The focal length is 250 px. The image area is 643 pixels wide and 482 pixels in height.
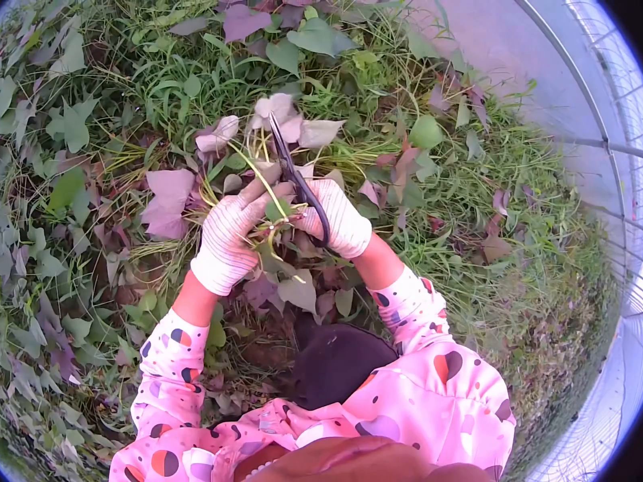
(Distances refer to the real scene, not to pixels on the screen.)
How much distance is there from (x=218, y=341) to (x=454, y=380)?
364mm

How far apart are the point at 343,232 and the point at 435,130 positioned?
0.32 meters

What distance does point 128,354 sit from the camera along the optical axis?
0.35 meters

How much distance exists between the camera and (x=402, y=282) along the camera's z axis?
341mm

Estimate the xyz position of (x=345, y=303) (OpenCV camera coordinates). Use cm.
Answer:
(4.8, 12.1, 47.2)

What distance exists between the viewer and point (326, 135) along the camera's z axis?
0.40m

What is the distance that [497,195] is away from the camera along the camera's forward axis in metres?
0.47

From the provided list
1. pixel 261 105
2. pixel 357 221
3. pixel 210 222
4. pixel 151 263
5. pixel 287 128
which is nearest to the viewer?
pixel 210 222

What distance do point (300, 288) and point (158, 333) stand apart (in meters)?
0.24

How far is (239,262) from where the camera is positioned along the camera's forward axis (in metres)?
0.28

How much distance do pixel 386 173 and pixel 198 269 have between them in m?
0.35

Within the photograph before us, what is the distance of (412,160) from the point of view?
40.7 cm

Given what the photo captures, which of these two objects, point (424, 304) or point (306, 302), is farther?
point (306, 302)

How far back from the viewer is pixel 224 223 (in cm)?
25.6

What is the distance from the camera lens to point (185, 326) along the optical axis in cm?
27.9

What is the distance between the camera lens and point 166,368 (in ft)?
0.86

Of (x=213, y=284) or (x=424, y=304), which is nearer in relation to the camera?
(x=213, y=284)

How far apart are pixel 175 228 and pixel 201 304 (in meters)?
0.16

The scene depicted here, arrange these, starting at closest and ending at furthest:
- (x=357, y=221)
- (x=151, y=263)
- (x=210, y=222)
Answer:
(x=210, y=222) → (x=357, y=221) → (x=151, y=263)

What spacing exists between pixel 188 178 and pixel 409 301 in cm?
39.4

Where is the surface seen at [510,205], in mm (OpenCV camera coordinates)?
(510, -92, 514)

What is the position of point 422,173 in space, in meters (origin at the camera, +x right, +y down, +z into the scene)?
(0.196, -0.129, 0.436)
